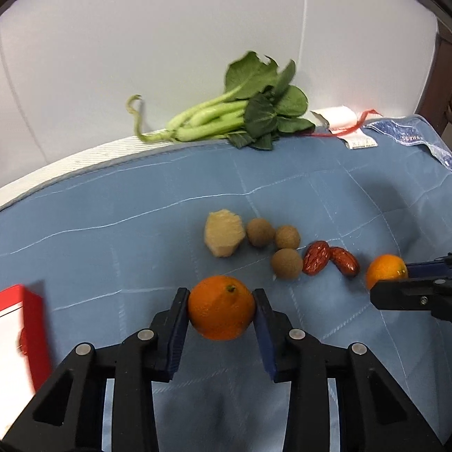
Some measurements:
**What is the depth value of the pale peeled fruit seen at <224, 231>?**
approximately 0.150m

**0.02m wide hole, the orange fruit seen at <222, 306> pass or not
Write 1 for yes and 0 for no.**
0

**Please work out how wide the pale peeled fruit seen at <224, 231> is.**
approximately 0.029m

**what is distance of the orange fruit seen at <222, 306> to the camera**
approximately 0.094m

